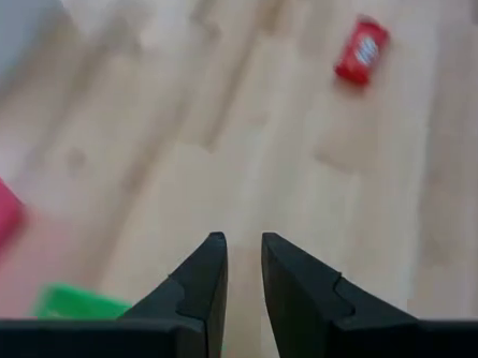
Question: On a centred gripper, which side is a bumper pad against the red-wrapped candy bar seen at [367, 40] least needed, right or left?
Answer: Left.

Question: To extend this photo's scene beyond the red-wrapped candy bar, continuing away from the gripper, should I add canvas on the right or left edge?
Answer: Right.

